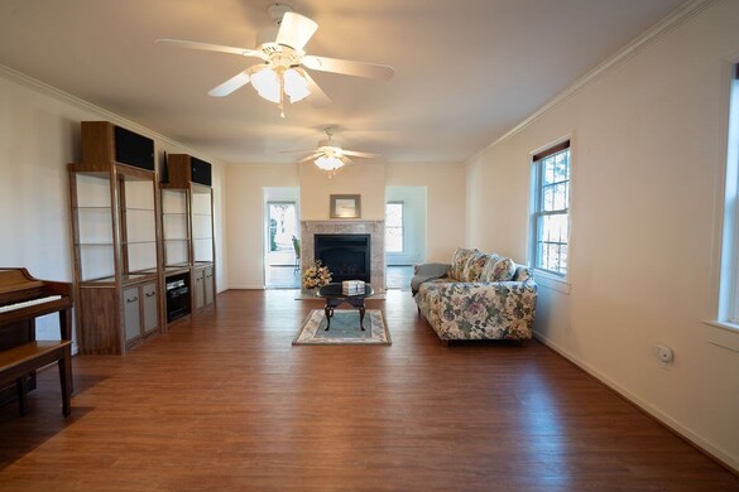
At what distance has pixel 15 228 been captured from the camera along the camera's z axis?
2.88 meters

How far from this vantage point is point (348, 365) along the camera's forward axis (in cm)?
317

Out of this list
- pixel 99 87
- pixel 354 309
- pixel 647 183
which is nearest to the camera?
pixel 647 183

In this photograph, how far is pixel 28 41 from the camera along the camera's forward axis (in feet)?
7.82

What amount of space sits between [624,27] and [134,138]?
4.41 meters

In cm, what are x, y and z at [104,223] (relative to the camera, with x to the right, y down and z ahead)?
(-294, -24, 375)

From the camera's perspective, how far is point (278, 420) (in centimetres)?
226

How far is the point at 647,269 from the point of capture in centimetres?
240

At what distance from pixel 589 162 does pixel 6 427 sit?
4793mm

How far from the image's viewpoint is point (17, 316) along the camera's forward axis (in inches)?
83.6

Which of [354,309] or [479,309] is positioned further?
[354,309]

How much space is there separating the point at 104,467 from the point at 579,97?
444 cm

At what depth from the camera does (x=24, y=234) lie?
9.67 ft

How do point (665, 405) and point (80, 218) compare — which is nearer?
point (665, 405)

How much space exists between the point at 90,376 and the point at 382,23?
3.65m

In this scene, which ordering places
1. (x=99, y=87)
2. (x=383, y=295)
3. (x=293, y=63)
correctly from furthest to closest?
(x=383, y=295) > (x=99, y=87) > (x=293, y=63)

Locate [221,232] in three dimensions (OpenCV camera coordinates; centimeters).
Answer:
(-297, -26, 683)

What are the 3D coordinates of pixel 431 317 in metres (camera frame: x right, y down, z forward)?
(0.70, 0.82, 3.90)

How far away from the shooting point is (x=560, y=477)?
5.77 feet

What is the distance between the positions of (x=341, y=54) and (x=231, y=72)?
1001 millimetres

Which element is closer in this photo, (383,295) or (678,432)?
(678,432)

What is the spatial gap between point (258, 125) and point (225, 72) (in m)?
1.50

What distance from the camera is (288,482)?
171 cm
